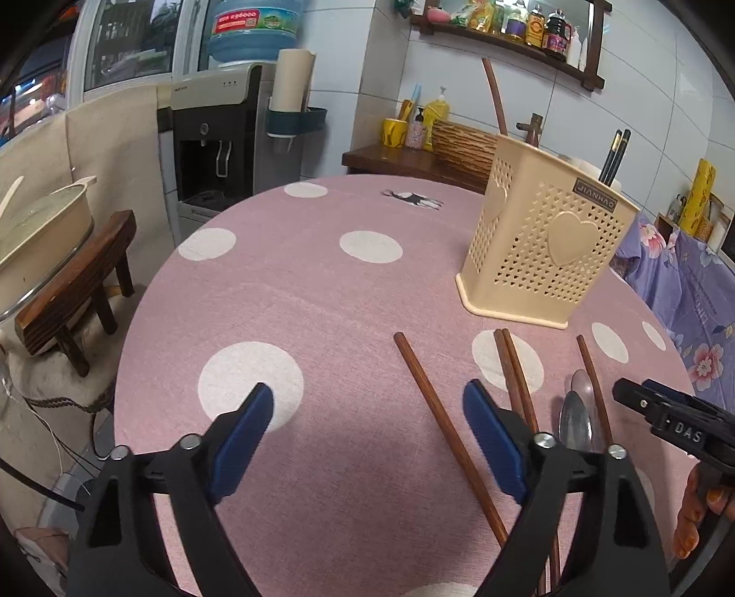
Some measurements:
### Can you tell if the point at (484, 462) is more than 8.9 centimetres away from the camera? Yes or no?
yes

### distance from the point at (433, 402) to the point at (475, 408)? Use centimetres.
7.4 centimetres

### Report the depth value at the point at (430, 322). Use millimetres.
228 millimetres

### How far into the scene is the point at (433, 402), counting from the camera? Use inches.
6.6 inches

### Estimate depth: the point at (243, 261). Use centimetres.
25.3 centimetres

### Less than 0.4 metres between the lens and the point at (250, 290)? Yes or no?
yes

